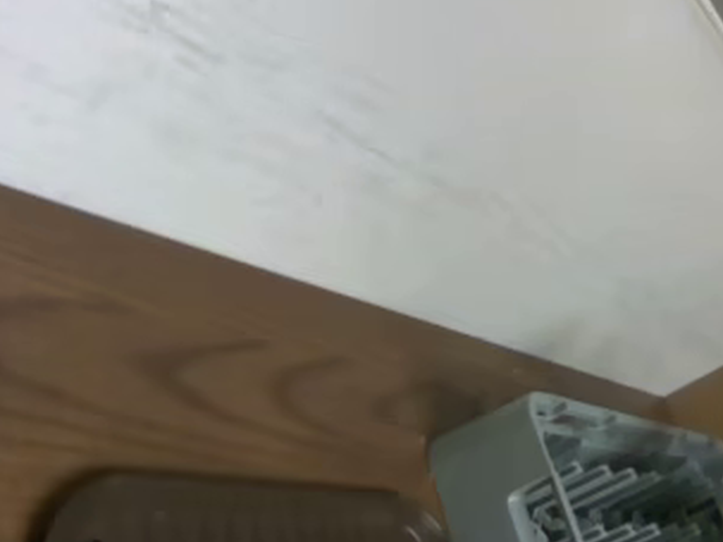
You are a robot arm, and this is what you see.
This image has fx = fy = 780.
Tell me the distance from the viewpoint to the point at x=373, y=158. 537 millimeters
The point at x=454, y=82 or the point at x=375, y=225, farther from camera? The point at x=375, y=225
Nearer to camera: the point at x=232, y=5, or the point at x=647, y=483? The point at x=232, y=5
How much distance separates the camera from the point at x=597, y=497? 691 millimeters
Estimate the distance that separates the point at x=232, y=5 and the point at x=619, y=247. 449 millimeters
